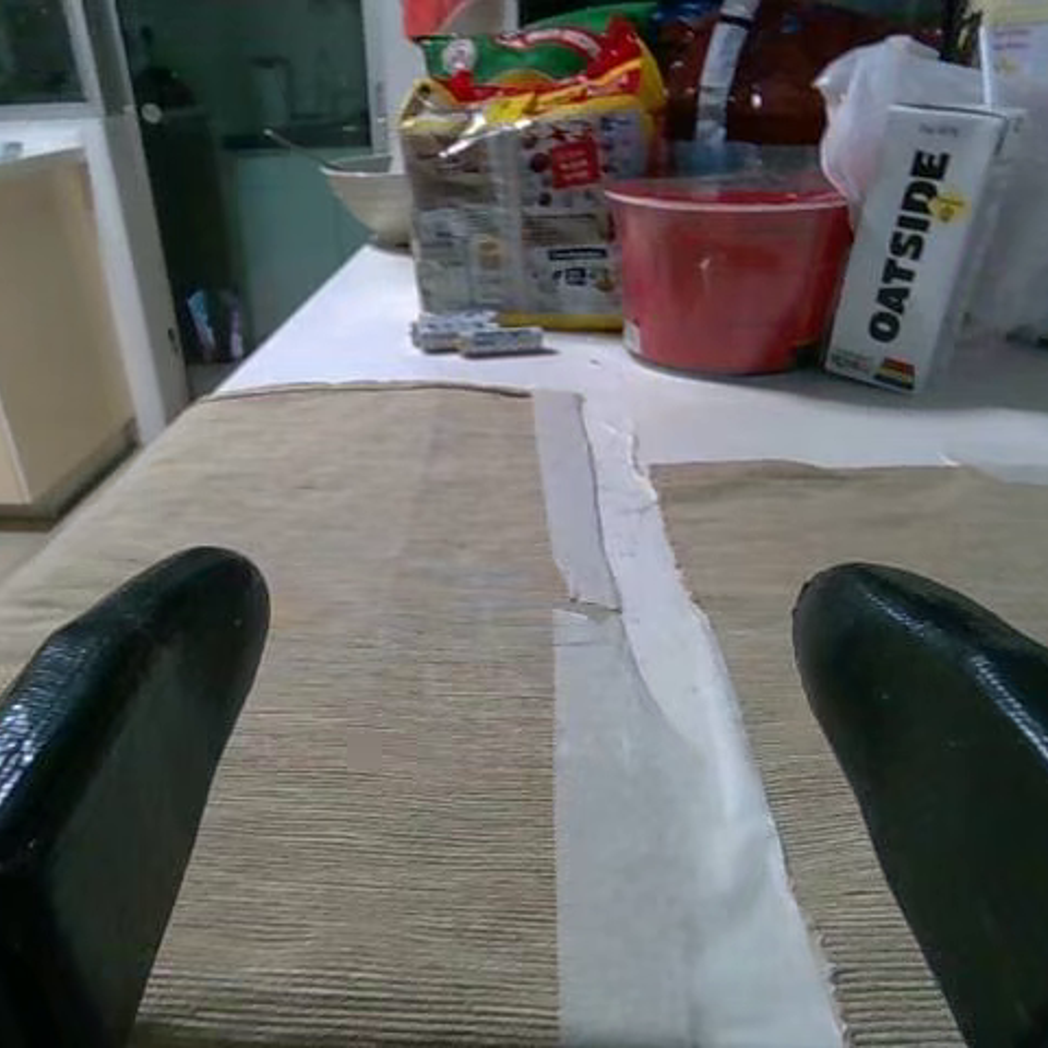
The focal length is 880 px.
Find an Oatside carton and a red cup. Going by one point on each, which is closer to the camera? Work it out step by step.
Oatside carton: pixel (929, 206), depth ≈ 36.8 cm
Red cup: pixel (730, 263), depth ≈ 40.7 cm
Compare the depths: 36.8 < 40.7
Closer: Oatside carton
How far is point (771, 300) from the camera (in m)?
0.413
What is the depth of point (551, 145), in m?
0.479
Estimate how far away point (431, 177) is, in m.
0.512
